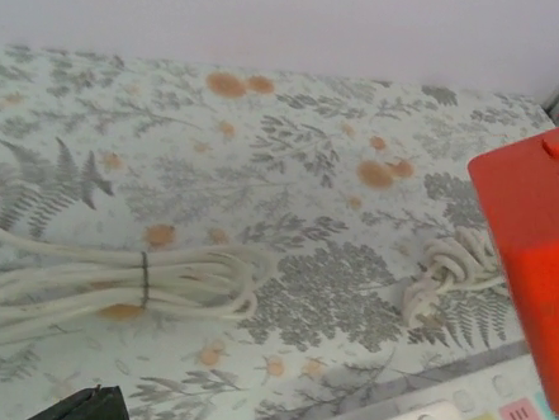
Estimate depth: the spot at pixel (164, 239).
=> Close to 17 inches.
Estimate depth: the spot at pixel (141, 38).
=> Close to 22 inches.
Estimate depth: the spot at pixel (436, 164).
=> Close to 24 inches.
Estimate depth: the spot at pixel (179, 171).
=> Close to 19 inches.
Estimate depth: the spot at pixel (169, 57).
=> Close to 23 inches.
